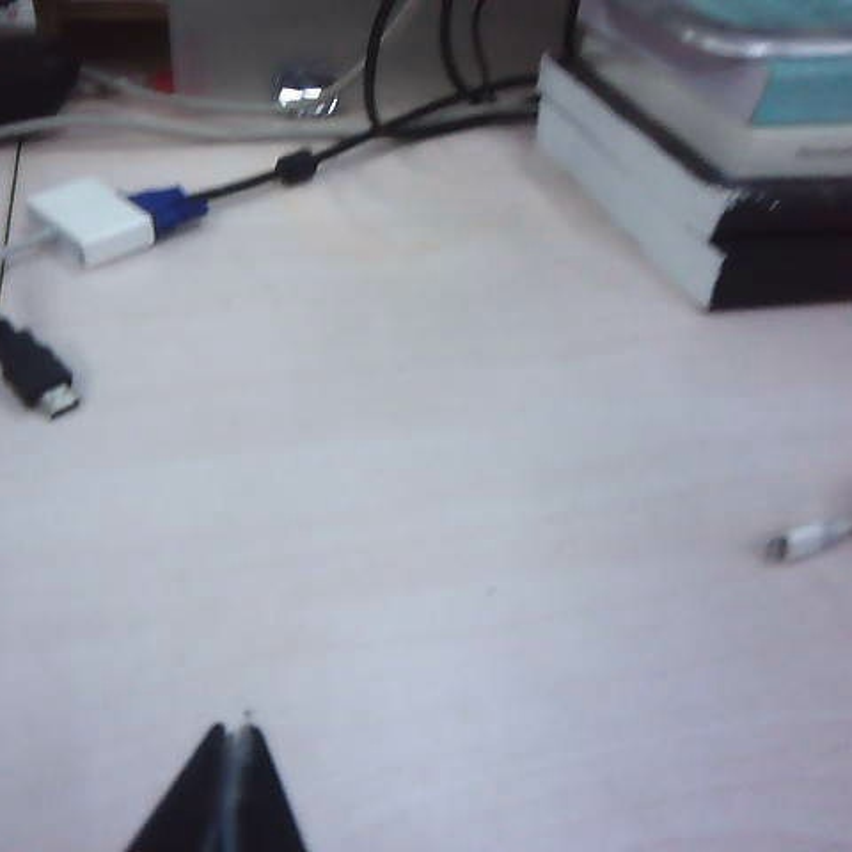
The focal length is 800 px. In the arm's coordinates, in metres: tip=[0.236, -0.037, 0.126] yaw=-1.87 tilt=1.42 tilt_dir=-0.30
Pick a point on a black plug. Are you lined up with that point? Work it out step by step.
Black plug: at (36, 373)
Spot straight below the gripper: below the image
Gap right in the image ≈ -0.100 m
Gap up in the image ≈ 0.207 m
Image right, in the arm's axes = (cos(yaw), sin(yaw)) = (cos(-1.87), sin(-1.87)) = (-0.295, -0.956)
Image up, in the arm's axes = (-sin(yaw), cos(yaw)) = (0.956, -0.295)
Move = gap right × image right + gap up × image up = -0.100 × (-0.295, -0.956) + 0.207 × (0.956, -0.295) = (0.227, 0.035) m
Target = tip + move = (0.236, -0.037) + (0.227, 0.035) = (0.463, -0.002) m
Length of the move = √(0.227² + 0.035²) = 0.230 m
Lined up (within 0.02 m)? 0.230 ≥ 0.02, so no
